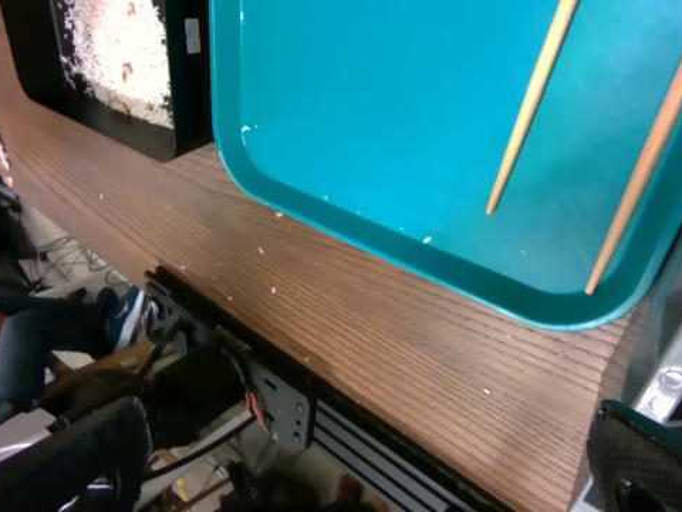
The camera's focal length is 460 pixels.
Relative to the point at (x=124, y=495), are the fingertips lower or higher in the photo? higher
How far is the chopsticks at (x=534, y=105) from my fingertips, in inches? 7.2 inches
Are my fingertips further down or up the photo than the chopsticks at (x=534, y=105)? down
